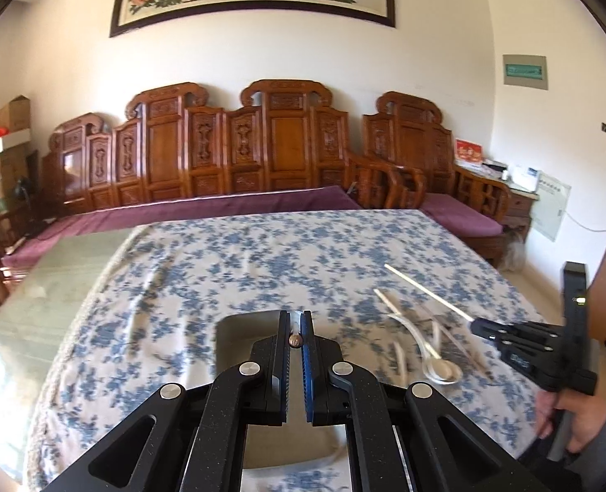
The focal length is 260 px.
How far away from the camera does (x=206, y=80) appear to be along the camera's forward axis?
114.3 cm

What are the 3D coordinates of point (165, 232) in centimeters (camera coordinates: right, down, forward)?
(-39.2, -4.1, 65.5)

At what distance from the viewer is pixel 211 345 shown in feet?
1.107

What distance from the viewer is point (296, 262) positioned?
1.786 ft

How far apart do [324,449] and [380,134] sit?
1553 millimetres

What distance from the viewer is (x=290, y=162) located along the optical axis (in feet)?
4.431

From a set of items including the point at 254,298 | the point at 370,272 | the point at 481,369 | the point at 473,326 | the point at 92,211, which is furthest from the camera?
the point at 92,211

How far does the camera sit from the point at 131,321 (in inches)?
13.79

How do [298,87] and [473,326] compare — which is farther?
[298,87]

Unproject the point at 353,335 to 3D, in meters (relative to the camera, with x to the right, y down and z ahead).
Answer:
(0.079, 0.137, 0.370)

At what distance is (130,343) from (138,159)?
1.271 m

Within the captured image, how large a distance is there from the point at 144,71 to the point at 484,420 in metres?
1.902

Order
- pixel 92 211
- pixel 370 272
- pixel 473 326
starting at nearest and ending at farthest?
pixel 473 326, pixel 370 272, pixel 92 211

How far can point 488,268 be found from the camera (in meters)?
0.547

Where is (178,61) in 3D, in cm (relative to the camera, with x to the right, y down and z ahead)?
(-69.9, -107.3, 104.8)

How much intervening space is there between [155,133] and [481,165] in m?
2.200

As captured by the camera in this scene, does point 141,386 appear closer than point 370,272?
Yes

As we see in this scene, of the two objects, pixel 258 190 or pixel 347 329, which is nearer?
pixel 347 329

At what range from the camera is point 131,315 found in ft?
1.190

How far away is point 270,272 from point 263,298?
8.2 centimetres

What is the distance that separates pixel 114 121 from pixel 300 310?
1.590m

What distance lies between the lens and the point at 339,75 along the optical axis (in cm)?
125.9

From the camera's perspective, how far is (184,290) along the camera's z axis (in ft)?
1.452
